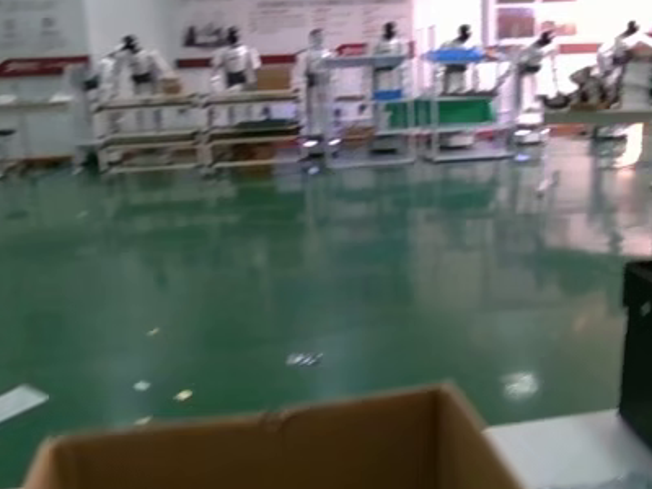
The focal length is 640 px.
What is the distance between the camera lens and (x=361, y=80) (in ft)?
22.113

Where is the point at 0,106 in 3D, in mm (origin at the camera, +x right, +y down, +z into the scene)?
(-3199, -1357, 6435)

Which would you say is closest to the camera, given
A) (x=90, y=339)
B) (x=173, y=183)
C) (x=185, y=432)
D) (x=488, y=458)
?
(x=488, y=458)

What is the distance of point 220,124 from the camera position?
21.913 feet

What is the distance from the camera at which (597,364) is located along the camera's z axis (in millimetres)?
2489

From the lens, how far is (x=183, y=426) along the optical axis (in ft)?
1.254

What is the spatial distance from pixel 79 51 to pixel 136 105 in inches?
32.45

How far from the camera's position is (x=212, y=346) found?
2.847 metres

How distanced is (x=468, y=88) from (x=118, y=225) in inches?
148.89

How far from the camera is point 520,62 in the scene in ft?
21.314

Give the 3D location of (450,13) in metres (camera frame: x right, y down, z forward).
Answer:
(1.360, -2.509, 6.904)

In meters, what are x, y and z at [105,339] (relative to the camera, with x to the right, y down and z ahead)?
(-1.004, 0.435, 2.961)

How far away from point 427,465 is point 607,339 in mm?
2555

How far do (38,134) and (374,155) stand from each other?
3.443 m

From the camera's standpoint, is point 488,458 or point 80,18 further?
point 80,18

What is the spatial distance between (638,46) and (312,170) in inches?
124.75

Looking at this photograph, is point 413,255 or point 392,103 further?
point 392,103

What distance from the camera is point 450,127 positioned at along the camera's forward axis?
21.350 ft

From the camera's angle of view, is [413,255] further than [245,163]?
No

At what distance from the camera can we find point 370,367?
8.503 ft

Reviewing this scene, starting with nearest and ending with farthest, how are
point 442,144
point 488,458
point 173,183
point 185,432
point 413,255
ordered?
point 488,458
point 185,432
point 413,255
point 173,183
point 442,144

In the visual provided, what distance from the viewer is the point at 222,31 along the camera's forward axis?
6.730m

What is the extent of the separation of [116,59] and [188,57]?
71.1 cm
